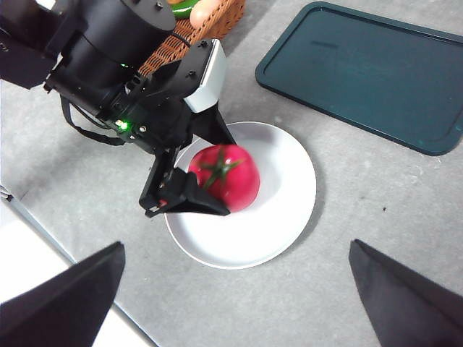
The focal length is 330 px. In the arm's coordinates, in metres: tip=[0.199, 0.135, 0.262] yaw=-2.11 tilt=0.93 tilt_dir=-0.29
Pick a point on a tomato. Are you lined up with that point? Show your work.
Tomato: pixel (228, 177)
Where the gripper would land if lowered straight down: (312, 319)
Error right in the picture ~ -0.063 m
Error up in the picture ~ 0.129 m
Picture right, in the arm's axes = (cos(yaw), sin(yaw)) = (cos(-2.11), sin(-2.11)) = (-0.513, -0.858)
Picture up, in the arm's axes = (-sin(yaw), cos(yaw)) = (0.858, -0.513)
Move = error right * picture right + error up * picture up = -0.063 * (-0.513, -0.858) + 0.129 * (0.858, -0.513) = (0.143, -0.012) m
Target = tip + move = (0.199, 0.135) + (0.143, -0.012) = (0.342, 0.123) m
Length of the move = sqrt(0.143**2 + (-0.012)**2) = 0.144 m
Lined up (within 0.02 m)? 0.144 >= 0.02, so no
